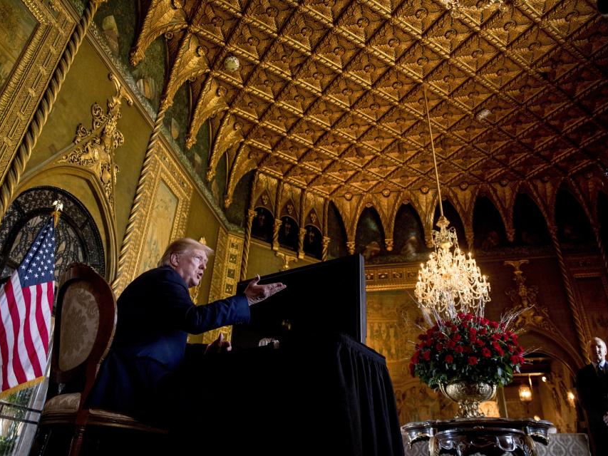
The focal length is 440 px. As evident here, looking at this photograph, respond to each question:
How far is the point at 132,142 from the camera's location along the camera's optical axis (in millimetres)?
6557

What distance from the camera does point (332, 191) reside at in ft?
38.7

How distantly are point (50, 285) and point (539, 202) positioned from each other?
10.8 metres

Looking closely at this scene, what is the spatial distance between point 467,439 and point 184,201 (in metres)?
6.20

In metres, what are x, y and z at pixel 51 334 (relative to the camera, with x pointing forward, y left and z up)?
(4.96, 2.83, -1.19)

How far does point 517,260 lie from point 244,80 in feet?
25.0

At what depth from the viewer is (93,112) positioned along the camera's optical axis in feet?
18.3

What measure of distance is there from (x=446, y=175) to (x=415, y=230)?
5.33 ft

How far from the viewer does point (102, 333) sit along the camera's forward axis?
5.59 ft

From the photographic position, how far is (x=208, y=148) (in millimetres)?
9536

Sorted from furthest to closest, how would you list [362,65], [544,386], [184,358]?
1. [544,386]
2. [362,65]
3. [184,358]

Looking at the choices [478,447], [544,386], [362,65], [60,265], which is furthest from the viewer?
[544,386]

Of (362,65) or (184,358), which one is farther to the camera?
(362,65)

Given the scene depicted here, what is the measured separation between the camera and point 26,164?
443cm

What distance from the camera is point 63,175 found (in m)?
5.20

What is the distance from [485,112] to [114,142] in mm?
7350

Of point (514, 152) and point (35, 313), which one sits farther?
point (514, 152)

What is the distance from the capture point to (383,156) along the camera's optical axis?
10.7 m

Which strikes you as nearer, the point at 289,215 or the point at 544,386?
the point at 289,215

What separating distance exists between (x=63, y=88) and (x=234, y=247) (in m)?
5.65

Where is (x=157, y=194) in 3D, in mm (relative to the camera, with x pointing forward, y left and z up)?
(7201, 2380, 552)

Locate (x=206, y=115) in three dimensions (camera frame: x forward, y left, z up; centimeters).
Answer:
(891, 197, 228)

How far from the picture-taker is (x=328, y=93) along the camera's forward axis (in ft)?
29.7
